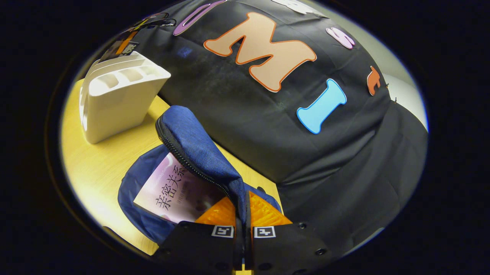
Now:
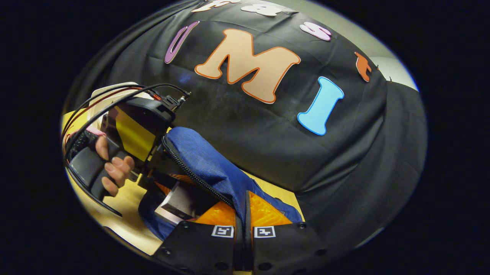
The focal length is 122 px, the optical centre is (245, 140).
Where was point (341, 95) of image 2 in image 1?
[344, 101]
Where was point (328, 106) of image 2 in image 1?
[328, 108]
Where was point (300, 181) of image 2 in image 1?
[284, 174]
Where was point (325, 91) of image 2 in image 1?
[329, 93]
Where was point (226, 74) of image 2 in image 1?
[236, 53]
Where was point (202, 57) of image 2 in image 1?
[215, 34]
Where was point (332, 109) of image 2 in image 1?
[331, 112]
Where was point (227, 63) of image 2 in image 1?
[241, 43]
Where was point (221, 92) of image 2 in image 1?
[225, 70]
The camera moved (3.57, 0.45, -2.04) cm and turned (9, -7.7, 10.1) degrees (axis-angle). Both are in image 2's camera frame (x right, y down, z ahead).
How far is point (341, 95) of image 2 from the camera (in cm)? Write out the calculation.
In image 1: (344, 101)
Lens distortion: too large to triangulate
Depth ≈ 42.3 cm
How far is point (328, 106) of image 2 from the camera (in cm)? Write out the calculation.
In image 1: (328, 108)
Lens distortion: too large to triangulate
Depth ≈ 44.5 cm
